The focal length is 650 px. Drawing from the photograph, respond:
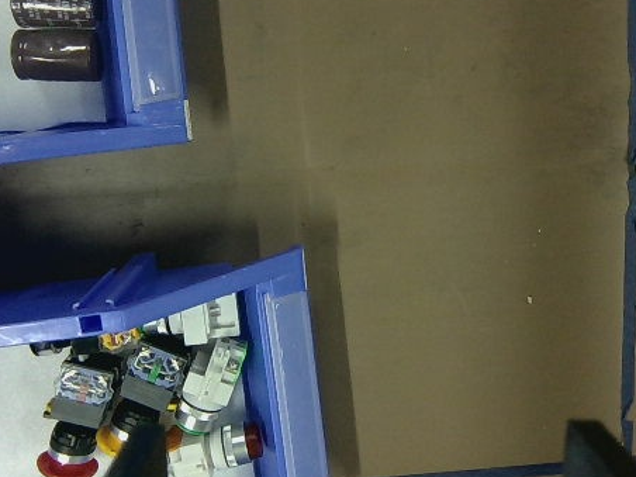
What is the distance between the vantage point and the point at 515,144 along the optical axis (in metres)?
0.458

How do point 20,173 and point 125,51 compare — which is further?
point 20,173

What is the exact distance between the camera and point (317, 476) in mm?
436

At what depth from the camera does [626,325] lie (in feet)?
1.612

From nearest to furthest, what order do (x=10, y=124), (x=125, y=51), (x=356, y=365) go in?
(x=125, y=51) → (x=10, y=124) → (x=356, y=365)

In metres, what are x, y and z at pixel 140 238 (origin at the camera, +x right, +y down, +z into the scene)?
(-0.125, 0.000, 0.457)

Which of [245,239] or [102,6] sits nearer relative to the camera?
[102,6]

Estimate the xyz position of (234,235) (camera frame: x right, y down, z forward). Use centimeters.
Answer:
(-5.9, -0.2, 46.0)

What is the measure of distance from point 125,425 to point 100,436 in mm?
19

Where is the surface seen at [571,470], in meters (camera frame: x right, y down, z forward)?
(0.055, 0.051, 0.145)

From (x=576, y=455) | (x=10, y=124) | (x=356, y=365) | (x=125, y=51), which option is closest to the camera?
(x=576, y=455)

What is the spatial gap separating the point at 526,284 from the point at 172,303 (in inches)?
10.51

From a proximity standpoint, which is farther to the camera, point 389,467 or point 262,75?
point 389,467

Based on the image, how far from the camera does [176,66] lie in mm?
368

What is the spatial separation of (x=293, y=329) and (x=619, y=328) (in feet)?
0.833

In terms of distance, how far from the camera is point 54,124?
1.377 feet

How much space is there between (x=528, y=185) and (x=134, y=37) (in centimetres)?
28.5

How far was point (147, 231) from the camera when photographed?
45.6cm

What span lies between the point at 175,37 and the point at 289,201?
0.142 m

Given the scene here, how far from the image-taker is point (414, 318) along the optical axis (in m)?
0.480

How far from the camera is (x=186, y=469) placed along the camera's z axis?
0.419m

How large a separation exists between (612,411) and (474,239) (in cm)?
17.6

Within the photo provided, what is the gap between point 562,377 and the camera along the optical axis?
496 mm
